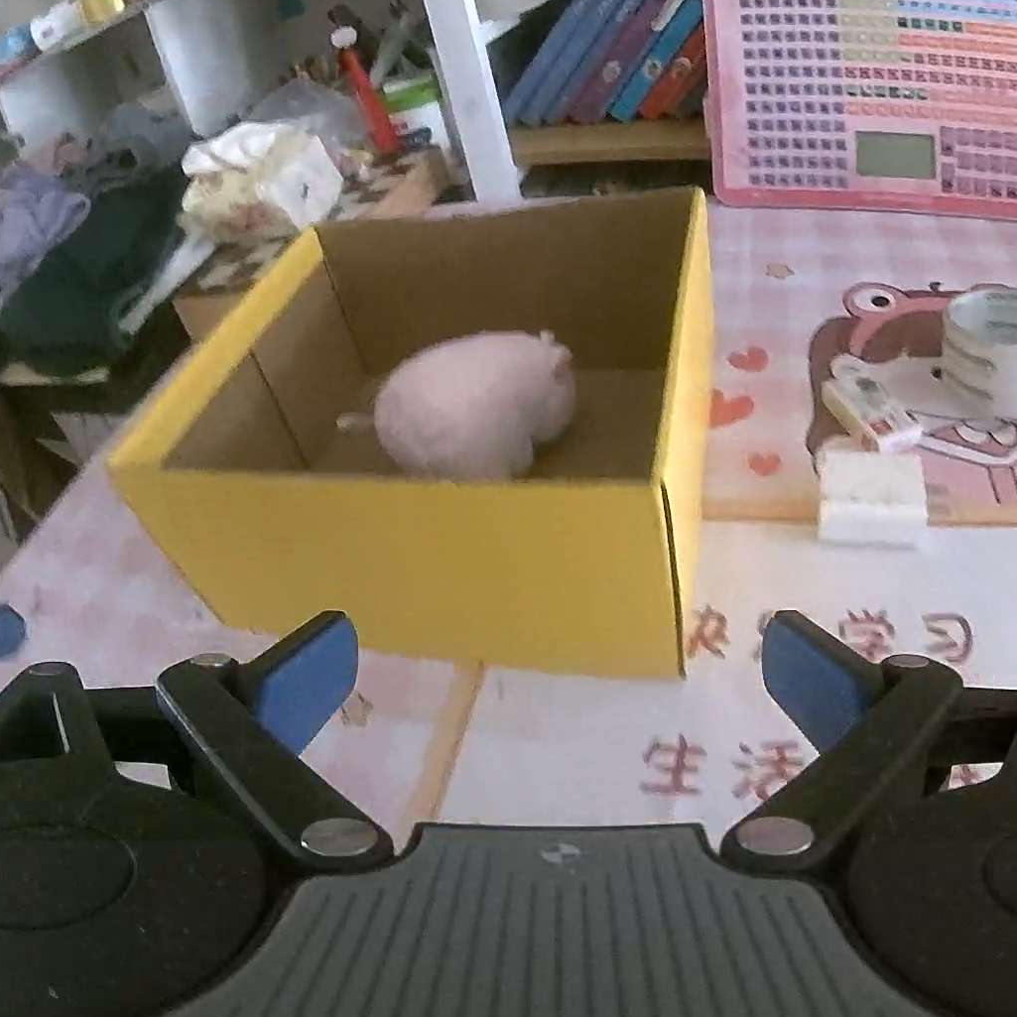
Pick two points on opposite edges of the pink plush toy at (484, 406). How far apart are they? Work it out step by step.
Real size ≈ 10.3 cm
Edges: (375, 406), (573, 406)
Apparent size = 573 − 375 = 198 px
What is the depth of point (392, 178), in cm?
66.5
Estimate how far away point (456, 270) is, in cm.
42.5
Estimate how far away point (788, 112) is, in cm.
55.6
